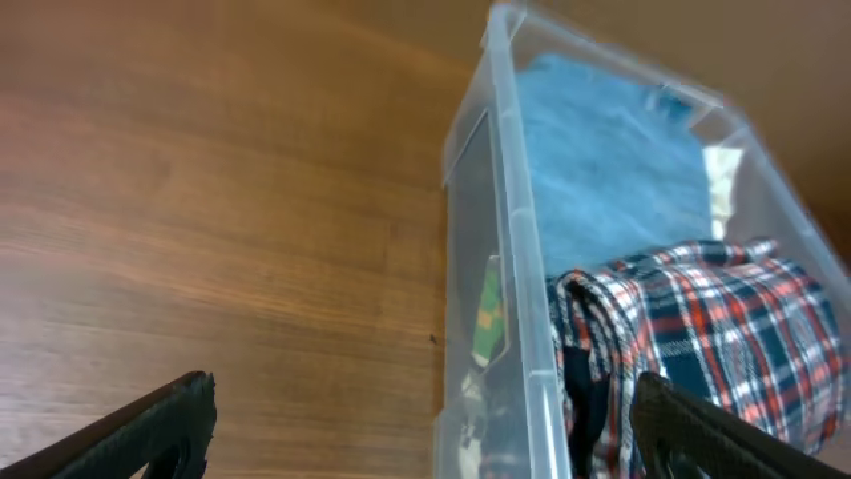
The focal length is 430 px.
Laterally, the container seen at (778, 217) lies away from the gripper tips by 11.5 inches to the right.
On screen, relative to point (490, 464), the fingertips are higher.
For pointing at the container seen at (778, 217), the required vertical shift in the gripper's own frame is down.
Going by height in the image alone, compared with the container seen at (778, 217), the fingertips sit lower.
